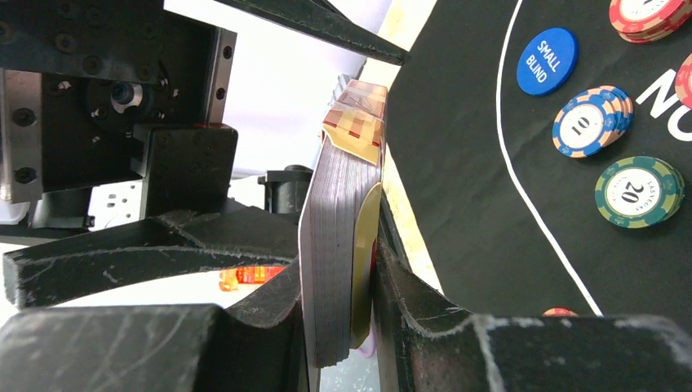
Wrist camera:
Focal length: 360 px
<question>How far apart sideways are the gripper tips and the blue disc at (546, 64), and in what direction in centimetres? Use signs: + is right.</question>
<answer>15</answer>
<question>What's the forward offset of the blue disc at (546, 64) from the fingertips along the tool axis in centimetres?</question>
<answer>17</answer>
